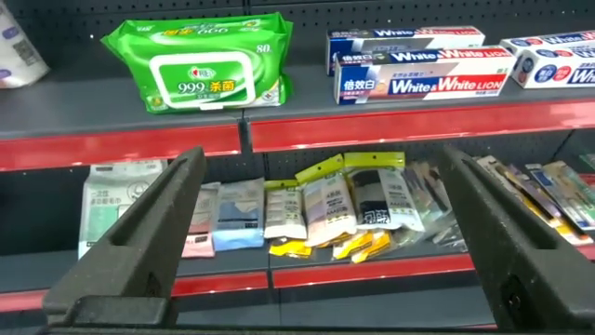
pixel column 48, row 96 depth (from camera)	45.5 cm.
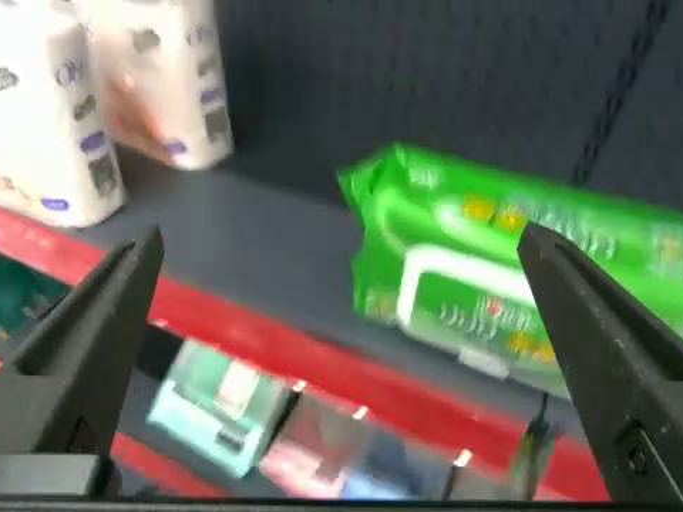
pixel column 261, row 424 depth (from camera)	62.0 cm.
